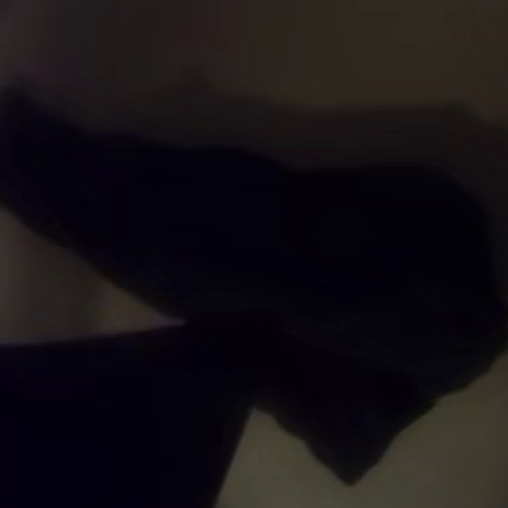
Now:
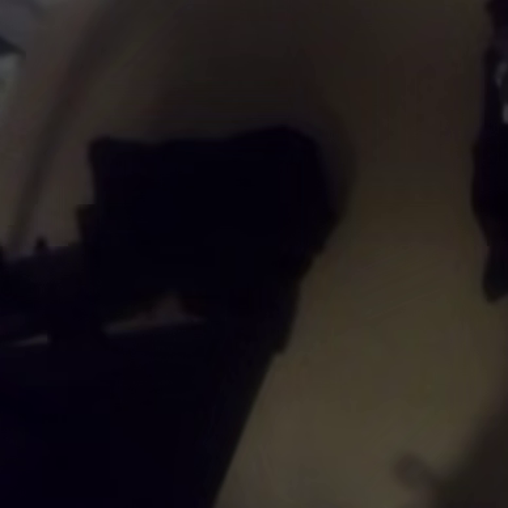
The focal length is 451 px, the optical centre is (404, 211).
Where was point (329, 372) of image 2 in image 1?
[325, 476]
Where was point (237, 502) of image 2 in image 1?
out of view
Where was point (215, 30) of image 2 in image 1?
out of view
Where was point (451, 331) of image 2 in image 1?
[480, 459]
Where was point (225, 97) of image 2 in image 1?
[182, 76]
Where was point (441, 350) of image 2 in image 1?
[465, 476]
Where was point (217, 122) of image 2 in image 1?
[171, 115]
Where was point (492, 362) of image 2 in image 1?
out of view
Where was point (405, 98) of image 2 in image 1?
[453, 122]
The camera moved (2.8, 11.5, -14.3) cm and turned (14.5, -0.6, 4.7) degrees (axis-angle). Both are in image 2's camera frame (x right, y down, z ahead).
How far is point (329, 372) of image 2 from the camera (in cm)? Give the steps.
In image 1: (325, 476)
Lens distortion: too large to triangulate
Estimated depth ≈ 35.9 cm
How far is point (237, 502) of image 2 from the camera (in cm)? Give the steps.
In image 1: out of view, so can't triangulate
Estimated depth ≈ 34.6 cm
